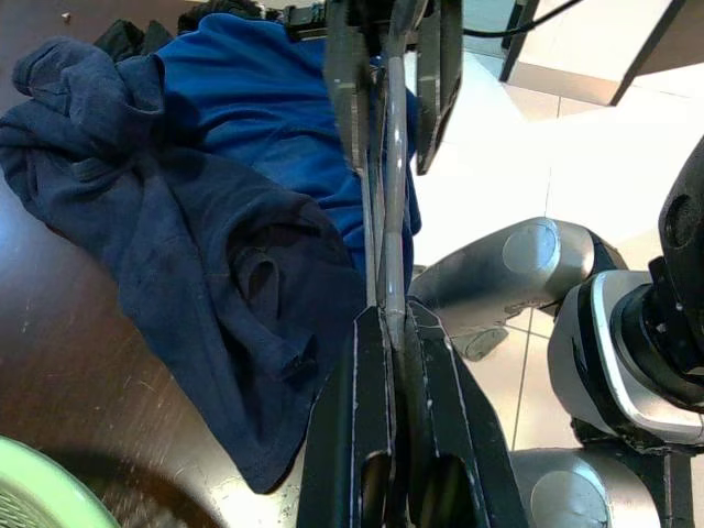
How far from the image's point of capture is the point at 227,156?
0.32 meters

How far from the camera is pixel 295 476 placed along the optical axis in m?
0.27

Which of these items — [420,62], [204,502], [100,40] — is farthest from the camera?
[100,40]

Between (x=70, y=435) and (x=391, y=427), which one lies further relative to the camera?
(x=70, y=435)

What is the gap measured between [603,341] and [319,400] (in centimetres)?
26.2

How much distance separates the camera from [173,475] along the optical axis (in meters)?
0.27

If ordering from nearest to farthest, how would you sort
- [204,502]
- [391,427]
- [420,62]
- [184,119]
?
[391,427], [420,62], [204,502], [184,119]

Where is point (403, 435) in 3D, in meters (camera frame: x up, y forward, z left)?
(-0.029, 0.076, -0.009)

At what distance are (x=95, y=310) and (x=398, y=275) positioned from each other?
0.29 meters

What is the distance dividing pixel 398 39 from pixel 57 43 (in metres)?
0.28

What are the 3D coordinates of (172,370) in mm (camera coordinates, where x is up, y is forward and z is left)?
(-60, 259, 102)

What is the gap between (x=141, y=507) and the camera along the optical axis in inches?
10.16

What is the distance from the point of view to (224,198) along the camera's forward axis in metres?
0.29

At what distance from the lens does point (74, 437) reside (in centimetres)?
27.9

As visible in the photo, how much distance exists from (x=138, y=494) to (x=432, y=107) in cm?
26.6

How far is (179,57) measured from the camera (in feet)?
1.16

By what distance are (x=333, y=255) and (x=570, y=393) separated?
0.662ft

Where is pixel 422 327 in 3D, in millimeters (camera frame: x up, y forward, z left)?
(-12, 88, -15)

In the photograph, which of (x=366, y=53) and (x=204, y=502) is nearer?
(x=366, y=53)

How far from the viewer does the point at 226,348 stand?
0.25 metres

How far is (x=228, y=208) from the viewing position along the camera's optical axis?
0.922 feet

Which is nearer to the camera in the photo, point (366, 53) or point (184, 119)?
point (366, 53)

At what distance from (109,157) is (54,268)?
0.10 metres
